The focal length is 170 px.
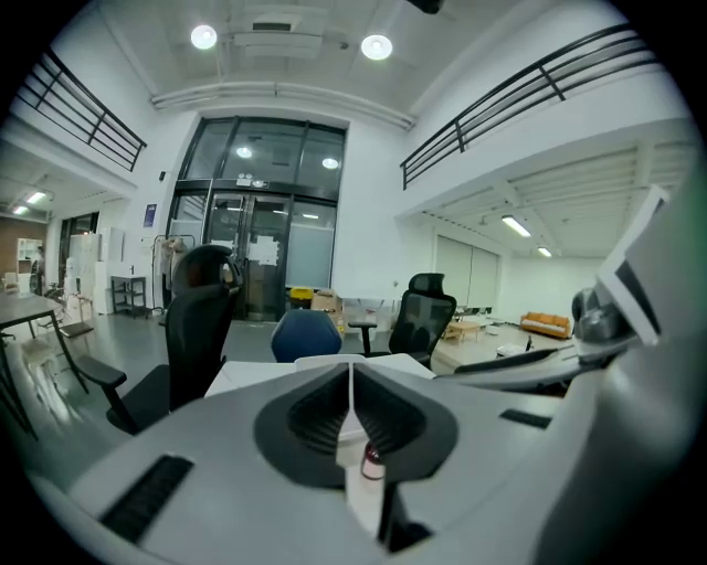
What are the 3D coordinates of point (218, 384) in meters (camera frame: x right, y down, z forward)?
(-0.356, 0.272, 0.333)

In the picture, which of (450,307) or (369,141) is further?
(369,141)

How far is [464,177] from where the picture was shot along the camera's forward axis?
66.60 inches

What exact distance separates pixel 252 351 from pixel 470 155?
12.567 feet

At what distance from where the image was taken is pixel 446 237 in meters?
3.897

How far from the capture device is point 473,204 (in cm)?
252.2

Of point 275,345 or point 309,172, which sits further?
point 309,172

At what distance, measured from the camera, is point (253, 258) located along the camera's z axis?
2789 millimetres

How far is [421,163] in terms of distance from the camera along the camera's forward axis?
2.648 m

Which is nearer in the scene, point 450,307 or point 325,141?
point 450,307

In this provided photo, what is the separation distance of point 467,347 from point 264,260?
4.462 metres

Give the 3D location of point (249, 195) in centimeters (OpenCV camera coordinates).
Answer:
(-193.7, -164.8, 265.4)

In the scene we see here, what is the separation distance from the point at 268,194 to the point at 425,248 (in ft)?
11.441

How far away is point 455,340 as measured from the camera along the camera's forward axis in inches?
134.67

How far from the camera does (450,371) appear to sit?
2.078m

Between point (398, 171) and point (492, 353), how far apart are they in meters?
4.419

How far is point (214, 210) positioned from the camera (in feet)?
8.173
